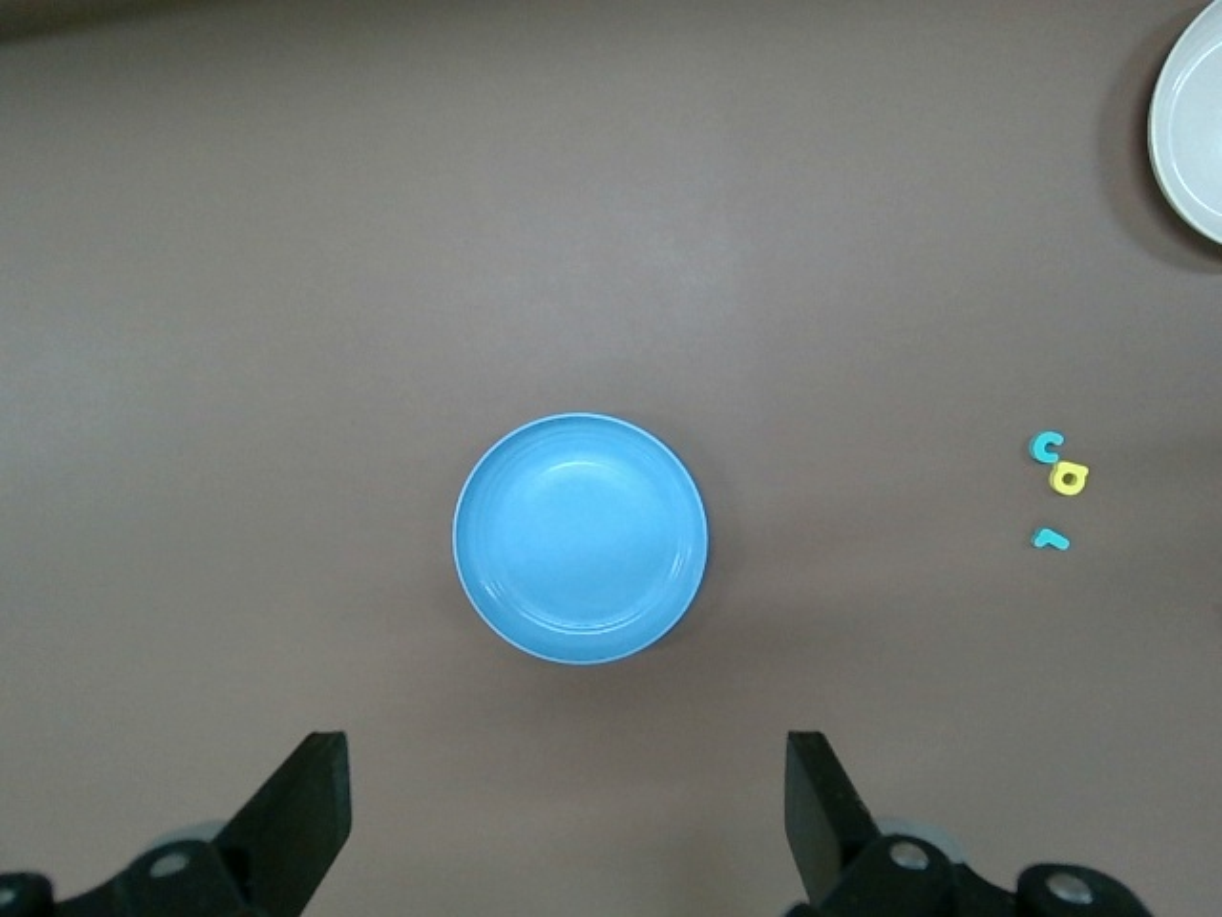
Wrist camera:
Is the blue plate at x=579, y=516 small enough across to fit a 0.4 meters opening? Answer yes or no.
yes
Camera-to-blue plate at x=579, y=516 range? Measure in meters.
approximately 0.589 meters
